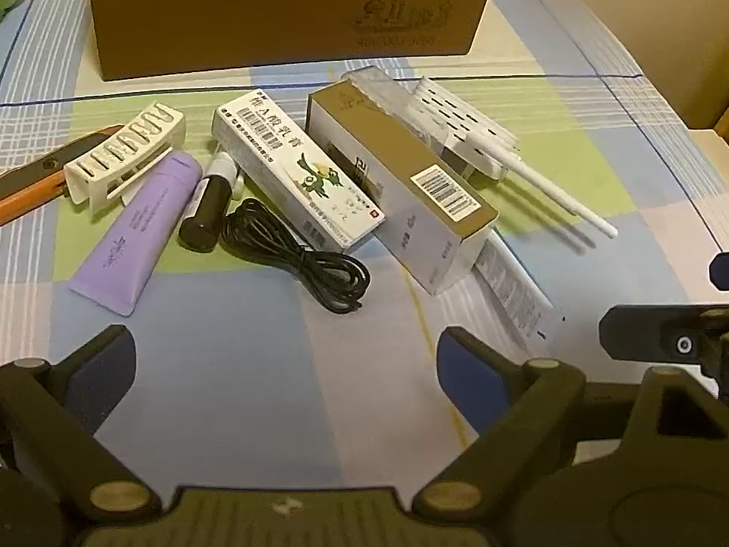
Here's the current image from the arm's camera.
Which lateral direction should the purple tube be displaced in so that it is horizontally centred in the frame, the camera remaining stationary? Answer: right
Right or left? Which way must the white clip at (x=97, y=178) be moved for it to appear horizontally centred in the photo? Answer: right
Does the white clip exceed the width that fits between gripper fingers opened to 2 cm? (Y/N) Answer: Y
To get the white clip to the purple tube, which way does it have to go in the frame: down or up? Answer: down
